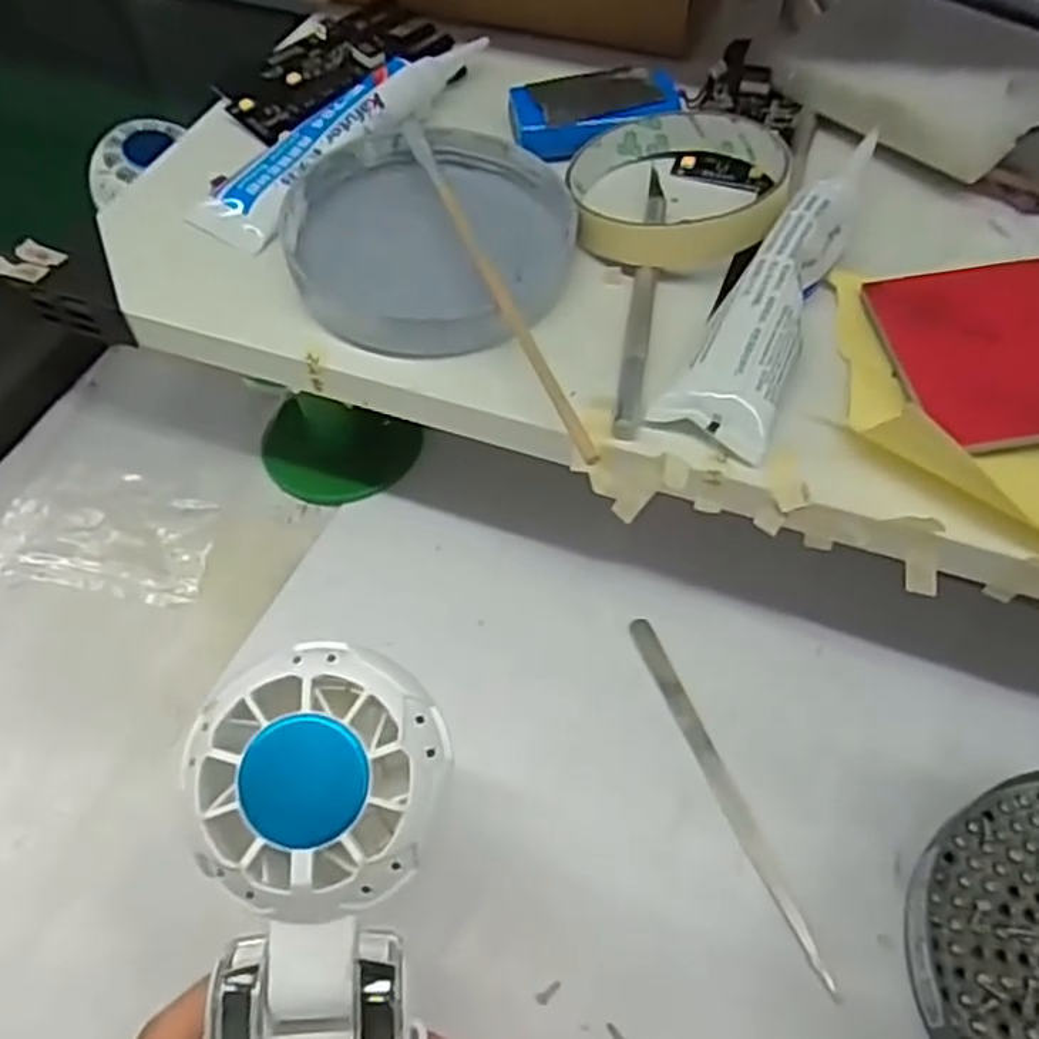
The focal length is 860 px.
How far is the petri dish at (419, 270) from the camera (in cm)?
30.2
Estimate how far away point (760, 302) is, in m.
0.270
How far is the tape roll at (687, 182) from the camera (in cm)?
31.8
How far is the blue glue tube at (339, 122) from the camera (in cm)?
34.6
